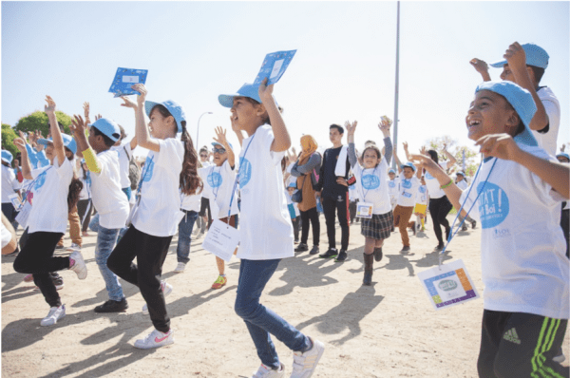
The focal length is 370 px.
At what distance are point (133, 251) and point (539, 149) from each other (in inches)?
129

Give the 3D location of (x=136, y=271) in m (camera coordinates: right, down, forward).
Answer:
(-1.43, 0.79, 3.58)

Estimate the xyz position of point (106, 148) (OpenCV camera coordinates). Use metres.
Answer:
(-2.06, -0.47, 4.30)

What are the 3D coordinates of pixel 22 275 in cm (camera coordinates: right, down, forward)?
(-422, 140, 598)

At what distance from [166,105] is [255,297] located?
2098 millimetres

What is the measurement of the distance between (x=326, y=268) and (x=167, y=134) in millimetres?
3981

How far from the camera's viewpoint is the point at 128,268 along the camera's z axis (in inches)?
139

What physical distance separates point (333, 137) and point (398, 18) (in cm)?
1331

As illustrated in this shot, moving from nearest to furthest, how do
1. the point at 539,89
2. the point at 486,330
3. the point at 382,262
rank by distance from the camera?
the point at 486,330, the point at 539,89, the point at 382,262

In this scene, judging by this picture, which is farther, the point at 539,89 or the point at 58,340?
the point at 58,340

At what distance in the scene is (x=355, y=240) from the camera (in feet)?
32.7

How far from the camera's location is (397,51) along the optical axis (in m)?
17.7

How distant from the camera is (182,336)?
143 inches

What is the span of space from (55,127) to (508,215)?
391 centimetres

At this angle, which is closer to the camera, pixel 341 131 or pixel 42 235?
pixel 42 235

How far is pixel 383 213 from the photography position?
5.64 meters

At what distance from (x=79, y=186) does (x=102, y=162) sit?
18.6 inches

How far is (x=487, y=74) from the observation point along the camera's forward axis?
11.0 ft

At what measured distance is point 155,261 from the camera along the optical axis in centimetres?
336

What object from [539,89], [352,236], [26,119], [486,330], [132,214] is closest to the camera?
[486,330]

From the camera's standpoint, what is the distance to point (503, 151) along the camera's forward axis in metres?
1.71

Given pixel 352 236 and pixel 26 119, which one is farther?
pixel 26 119

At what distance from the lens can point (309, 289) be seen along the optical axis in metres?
5.26
